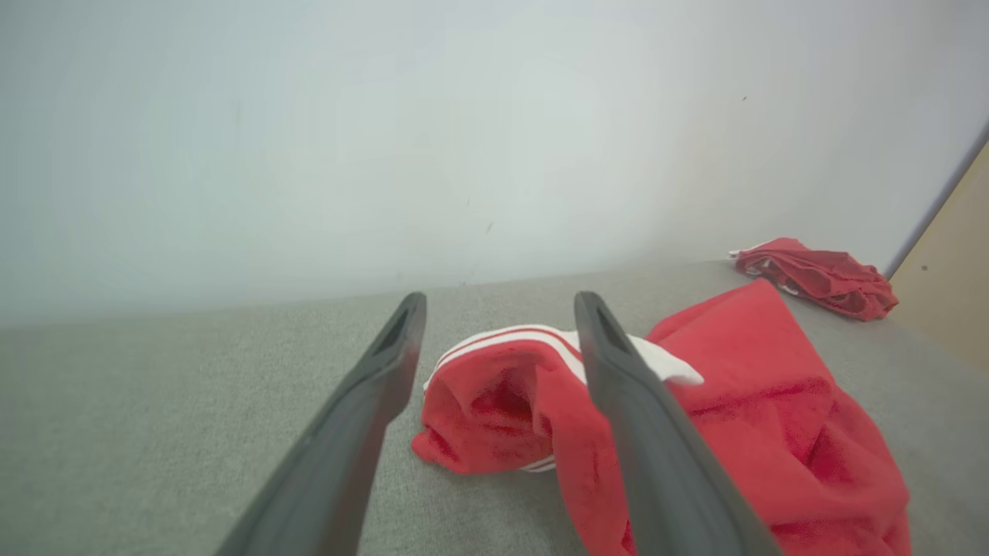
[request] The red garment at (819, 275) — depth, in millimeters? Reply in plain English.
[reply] Measured from the camera, the red garment at (819, 275) is 408 millimeters away.
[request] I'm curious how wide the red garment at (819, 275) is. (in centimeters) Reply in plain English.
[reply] The span of the red garment at (819, 275) from edge to edge is 5.8 centimeters.
